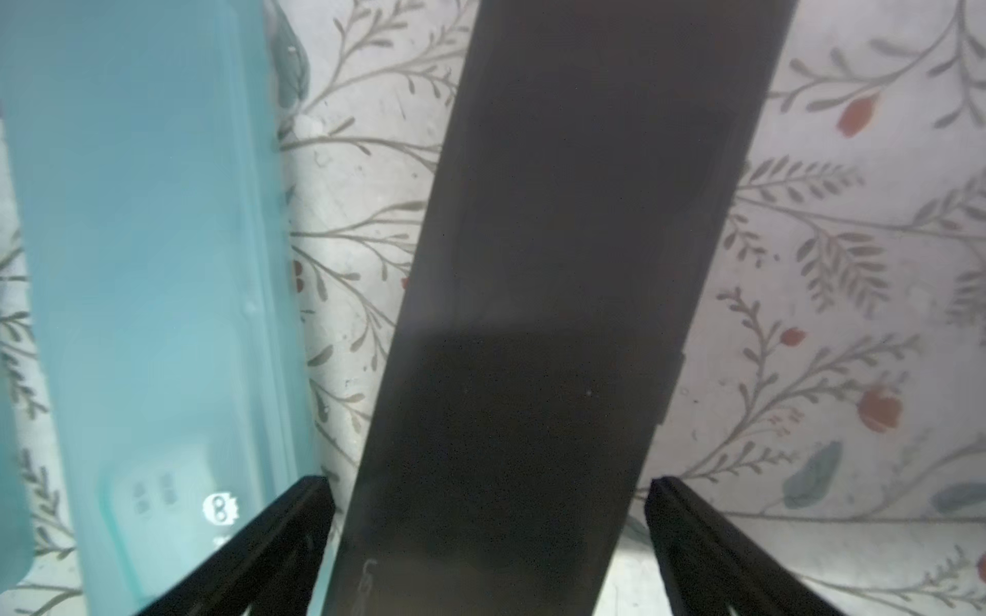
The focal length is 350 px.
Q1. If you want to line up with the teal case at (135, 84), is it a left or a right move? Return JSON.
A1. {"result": "left"}

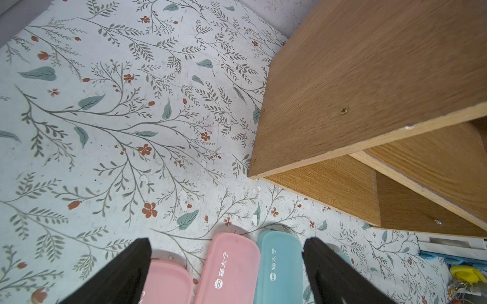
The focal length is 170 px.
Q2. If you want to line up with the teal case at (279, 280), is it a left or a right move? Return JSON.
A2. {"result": "right"}

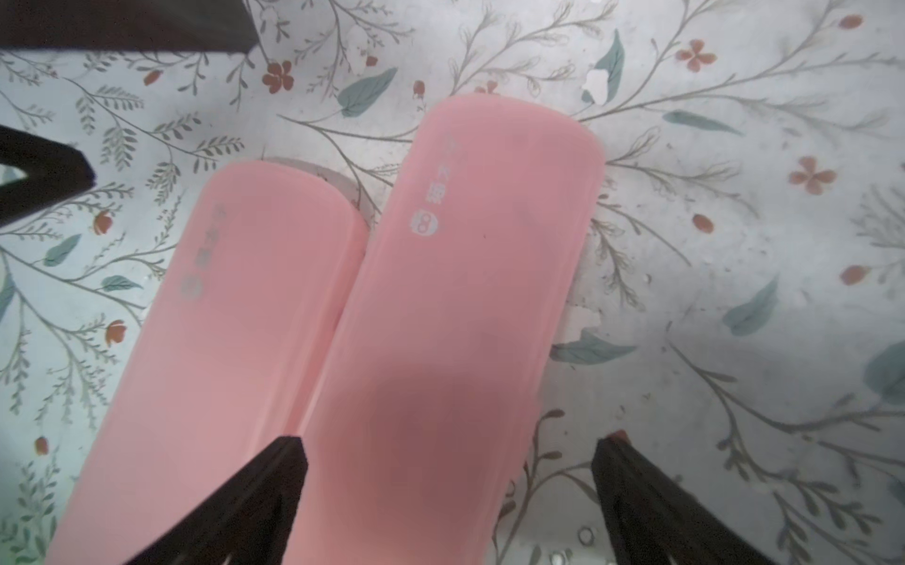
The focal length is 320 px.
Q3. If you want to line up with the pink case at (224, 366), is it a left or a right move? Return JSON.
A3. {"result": "left"}

